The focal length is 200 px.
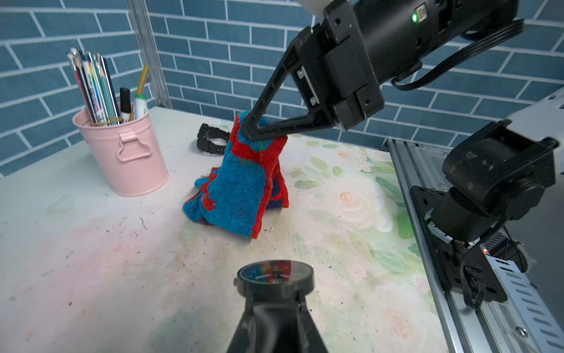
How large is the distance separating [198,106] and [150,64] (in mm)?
164

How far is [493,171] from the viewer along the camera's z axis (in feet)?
0.733

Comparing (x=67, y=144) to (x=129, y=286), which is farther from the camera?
(x=67, y=144)

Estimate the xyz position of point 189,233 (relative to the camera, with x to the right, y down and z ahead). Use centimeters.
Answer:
(-12.4, 5.9, 28.4)

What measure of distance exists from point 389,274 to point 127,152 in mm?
400

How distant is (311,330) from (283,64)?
152 mm

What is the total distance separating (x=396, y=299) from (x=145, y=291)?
296 millimetres

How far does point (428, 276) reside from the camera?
26.7cm

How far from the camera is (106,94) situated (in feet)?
0.936

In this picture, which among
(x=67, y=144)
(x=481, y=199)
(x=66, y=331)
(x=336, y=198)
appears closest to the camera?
(x=66, y=331)

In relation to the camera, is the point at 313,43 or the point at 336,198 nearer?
the point at 313,43

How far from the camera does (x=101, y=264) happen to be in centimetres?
24.3

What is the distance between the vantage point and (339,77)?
0.124 meters

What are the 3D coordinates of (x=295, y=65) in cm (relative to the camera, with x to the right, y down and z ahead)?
(1.4, -8.2, 14.1)

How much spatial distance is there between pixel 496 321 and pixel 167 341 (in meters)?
0.365

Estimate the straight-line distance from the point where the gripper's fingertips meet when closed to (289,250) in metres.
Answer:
0.183

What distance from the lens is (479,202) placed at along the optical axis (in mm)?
238

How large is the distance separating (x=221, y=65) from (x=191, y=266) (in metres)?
0.526

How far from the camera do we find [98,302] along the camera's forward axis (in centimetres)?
21.3

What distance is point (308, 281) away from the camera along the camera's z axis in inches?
3.39

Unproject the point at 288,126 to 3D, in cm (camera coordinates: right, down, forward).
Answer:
(1.0, -4.9, 16.8)

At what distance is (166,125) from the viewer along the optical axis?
52.7 cm

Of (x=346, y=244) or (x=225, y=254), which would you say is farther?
(x=346, y=244)

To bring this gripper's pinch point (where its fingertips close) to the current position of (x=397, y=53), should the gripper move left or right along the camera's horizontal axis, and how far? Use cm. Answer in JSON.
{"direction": "right", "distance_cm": 7.8}

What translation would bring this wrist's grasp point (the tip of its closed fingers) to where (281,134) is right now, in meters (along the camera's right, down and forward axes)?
(0.004, -0.095, 0.076)

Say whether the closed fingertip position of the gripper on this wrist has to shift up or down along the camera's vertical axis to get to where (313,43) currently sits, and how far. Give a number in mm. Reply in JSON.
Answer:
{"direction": "up", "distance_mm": 140}

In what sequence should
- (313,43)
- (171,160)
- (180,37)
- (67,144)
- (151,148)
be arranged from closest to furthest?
1. (313,43)
2. (151,148)
3. (171,160)
4. (67,144)
5. (180,37)
